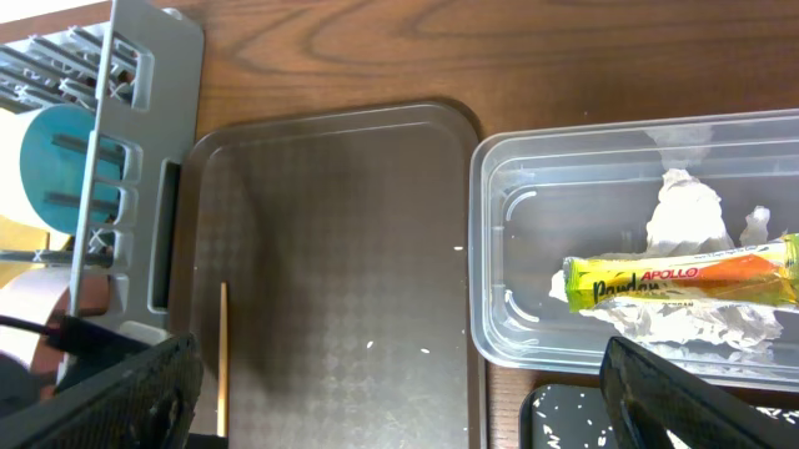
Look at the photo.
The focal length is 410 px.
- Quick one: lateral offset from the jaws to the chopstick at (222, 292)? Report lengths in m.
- Close to 0.170 m left.
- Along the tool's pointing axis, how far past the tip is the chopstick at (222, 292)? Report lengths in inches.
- 10.1 in along the approach axis.
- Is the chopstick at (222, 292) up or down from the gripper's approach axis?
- Move down.
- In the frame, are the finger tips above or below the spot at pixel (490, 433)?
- In the frame, the finger tips are above the spot at pixel (490, 433).
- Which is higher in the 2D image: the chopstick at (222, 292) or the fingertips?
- The chopstick at (222, 292) is higher in the 2D image.
